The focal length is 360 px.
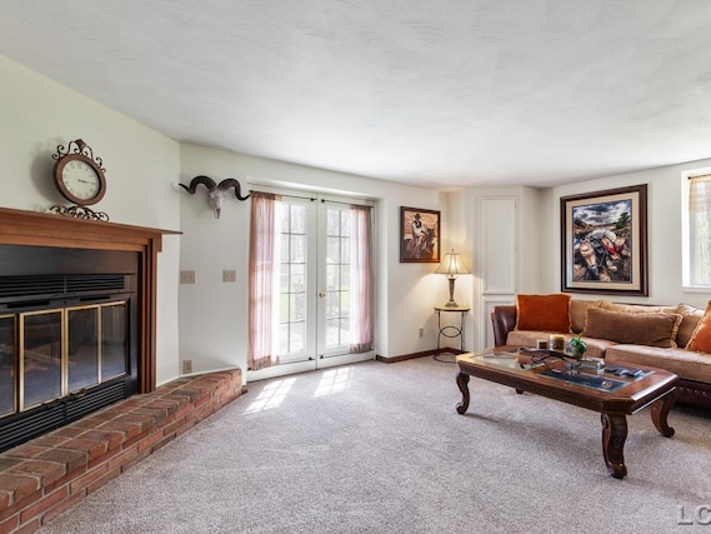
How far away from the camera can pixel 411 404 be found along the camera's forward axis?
3196 mm

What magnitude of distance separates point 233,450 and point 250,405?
2.58 ft

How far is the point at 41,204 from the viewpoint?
86.8 inches

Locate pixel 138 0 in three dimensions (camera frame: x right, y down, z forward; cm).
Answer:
(-89, -110, 152)

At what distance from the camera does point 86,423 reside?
2264 mm

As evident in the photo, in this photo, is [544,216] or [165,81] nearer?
[165,81]

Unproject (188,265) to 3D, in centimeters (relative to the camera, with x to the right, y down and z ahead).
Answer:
(-149, -1, 329)

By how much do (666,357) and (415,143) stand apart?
9.15 feet

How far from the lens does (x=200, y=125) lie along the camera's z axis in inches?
113

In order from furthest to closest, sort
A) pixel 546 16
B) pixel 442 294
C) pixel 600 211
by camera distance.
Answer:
pixel 442 294 > pixel 600 211 > pixel 546 16

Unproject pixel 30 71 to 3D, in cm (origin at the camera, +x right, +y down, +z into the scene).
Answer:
(-185, -111, 213)

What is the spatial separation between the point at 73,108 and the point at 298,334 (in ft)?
9.12

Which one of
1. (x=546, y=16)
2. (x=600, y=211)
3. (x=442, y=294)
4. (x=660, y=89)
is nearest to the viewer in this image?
(x=546, y=16)

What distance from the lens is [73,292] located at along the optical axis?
2335mm

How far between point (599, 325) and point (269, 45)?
389 centimetres

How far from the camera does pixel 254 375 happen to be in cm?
384

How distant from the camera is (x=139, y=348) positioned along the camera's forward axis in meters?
2.82

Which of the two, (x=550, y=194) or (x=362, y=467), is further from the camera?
(x=550, y=194)

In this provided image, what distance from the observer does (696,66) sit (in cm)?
192

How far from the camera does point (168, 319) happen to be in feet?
10.3

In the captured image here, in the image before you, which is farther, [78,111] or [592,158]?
[592,158]

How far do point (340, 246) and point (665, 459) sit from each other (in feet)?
11.2

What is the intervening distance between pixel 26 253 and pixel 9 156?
1.74 ft
